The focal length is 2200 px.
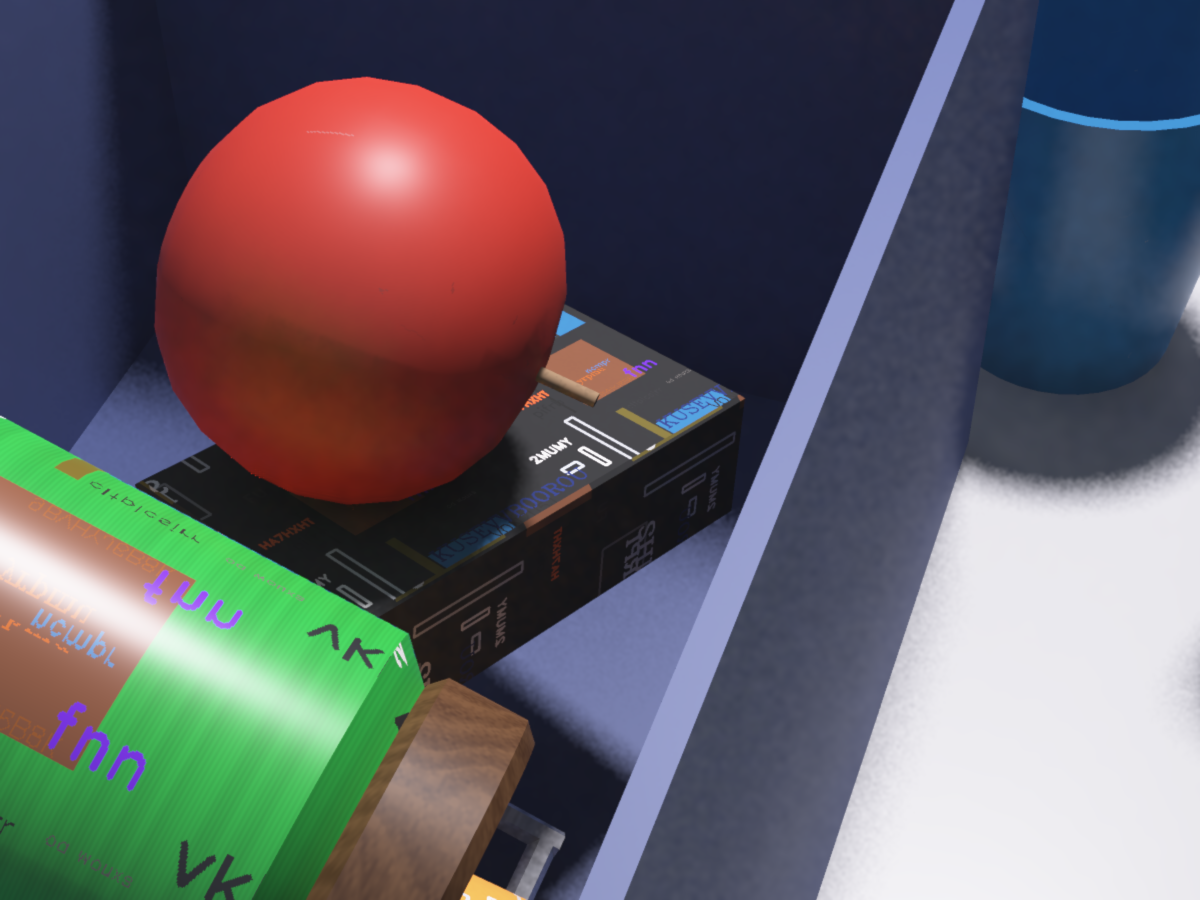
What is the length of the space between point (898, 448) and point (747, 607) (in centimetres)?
12.0

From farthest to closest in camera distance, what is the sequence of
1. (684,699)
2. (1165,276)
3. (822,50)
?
(1165,276), (822,50), (684,699)

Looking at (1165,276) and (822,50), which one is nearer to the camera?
(822,50)

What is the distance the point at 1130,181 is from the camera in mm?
464

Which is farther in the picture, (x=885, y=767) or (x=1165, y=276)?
(x=1165, y=276)

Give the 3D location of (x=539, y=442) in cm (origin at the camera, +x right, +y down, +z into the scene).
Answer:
(-1.0, -0.1, 38.0)

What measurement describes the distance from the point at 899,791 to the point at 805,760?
95 mm

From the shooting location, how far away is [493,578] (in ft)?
1.178

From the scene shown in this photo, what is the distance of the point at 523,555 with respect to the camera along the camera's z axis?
0.363 metres

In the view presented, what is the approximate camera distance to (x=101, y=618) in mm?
243

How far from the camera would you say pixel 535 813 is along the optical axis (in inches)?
17.28

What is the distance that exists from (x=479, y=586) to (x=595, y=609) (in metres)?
0.120

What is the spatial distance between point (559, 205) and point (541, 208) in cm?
15.9

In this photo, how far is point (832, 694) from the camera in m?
0.370

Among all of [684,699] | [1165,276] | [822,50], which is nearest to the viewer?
[684,699]

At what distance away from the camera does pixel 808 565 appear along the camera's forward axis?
12.01 inches

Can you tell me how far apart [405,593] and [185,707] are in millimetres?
104

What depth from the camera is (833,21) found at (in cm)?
43.9

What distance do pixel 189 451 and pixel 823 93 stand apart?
0.555 feet

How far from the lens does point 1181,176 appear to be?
0.465 m

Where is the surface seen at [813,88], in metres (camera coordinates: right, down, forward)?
(0.044, -0.074, 0.452)

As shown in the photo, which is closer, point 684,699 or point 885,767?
point 684,699

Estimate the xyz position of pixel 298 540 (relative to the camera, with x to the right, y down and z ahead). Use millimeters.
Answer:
(-48, 15, 352)
